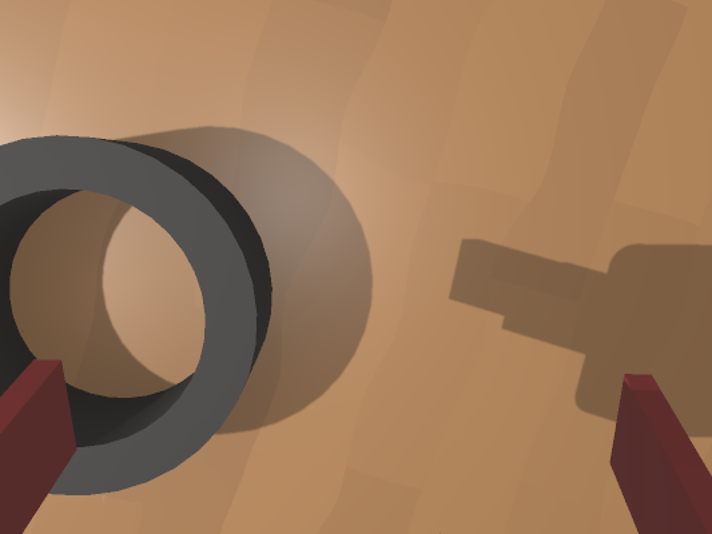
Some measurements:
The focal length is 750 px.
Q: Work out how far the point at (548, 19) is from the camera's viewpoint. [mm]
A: Roughly 258 mm
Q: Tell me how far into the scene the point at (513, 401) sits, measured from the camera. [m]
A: Roughly 0.276 m
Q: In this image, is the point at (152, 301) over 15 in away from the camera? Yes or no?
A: No
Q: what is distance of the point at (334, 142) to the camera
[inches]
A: Roughly 10.3 in
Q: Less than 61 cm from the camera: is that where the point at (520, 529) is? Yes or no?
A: Yes
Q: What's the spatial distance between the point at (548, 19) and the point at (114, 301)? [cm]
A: Roughly 18.2 cm
